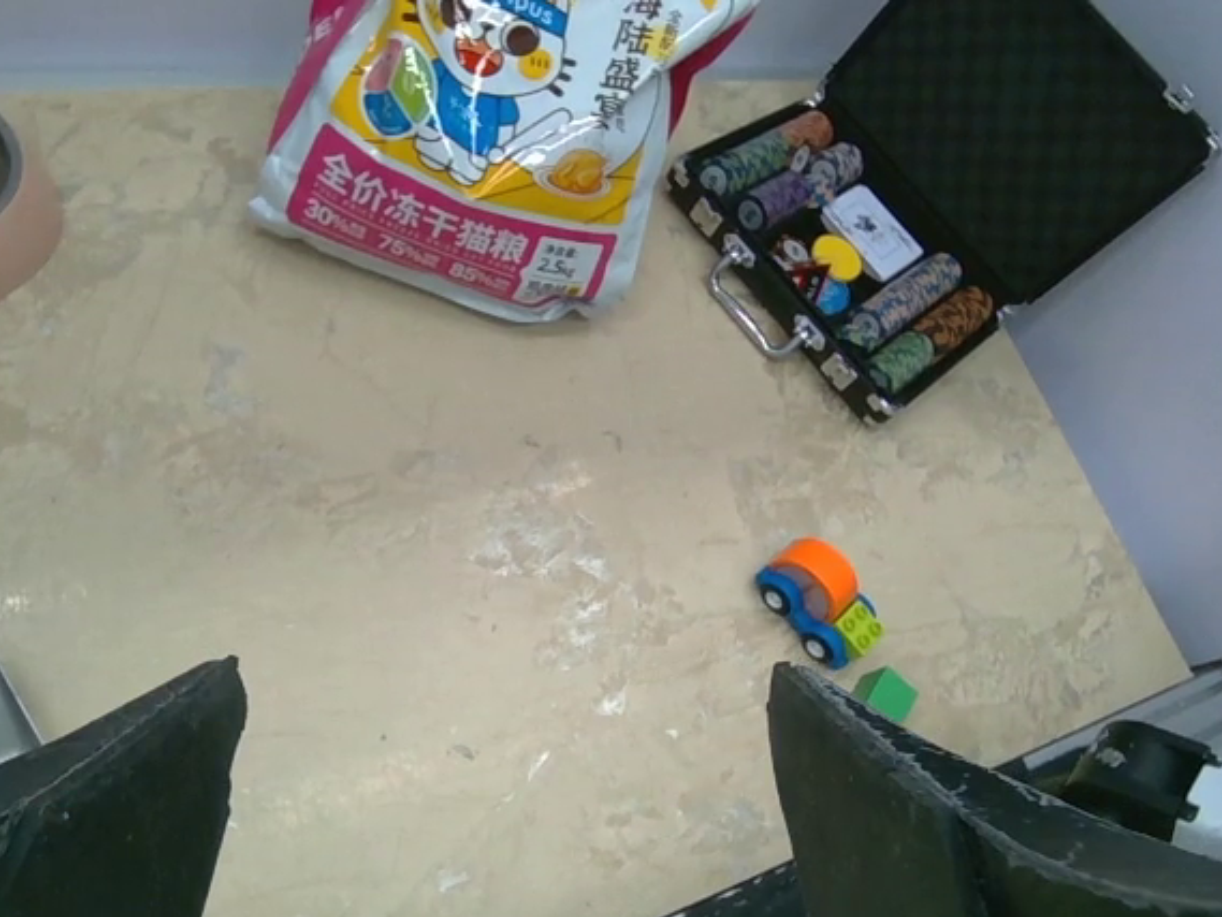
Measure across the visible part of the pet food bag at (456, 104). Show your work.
Real size ≈ 25.6 cm
Endpoints: (303, 56), (660, 169)
Size in pixels = sqrt((660 - 303)^2 + (169 - 56)^2) = 374 px
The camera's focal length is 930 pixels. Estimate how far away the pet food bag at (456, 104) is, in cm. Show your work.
Depth = focal length * real size / size in pixels = 930 * 25.6 / 374 = 63.7 cm
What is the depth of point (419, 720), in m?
0.60
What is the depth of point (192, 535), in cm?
59.7
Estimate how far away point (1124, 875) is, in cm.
7.0
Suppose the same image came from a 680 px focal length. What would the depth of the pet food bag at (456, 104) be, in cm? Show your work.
Depth = focal length * real size / size in pixels = 680 * 25.6 / 374 = 46.5 cm
